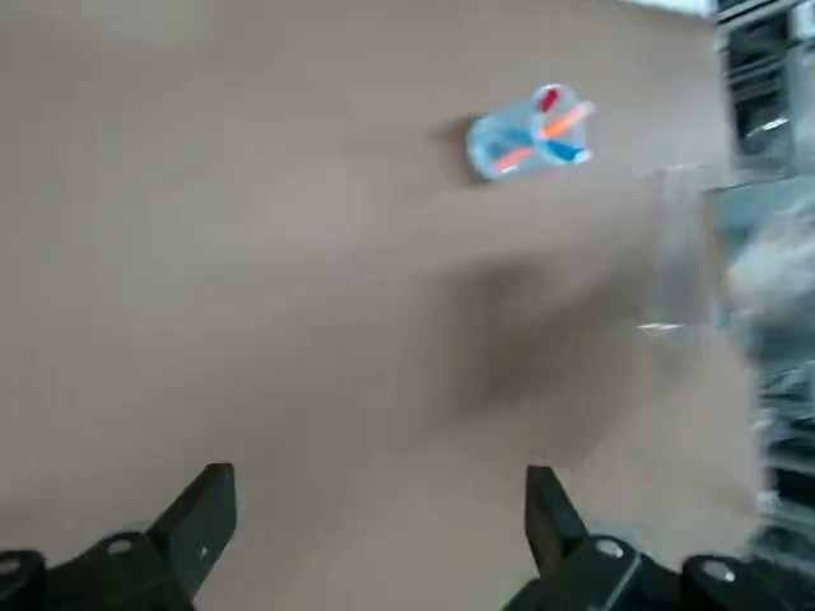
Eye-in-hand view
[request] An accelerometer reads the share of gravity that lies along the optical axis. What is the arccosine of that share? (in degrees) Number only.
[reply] 36
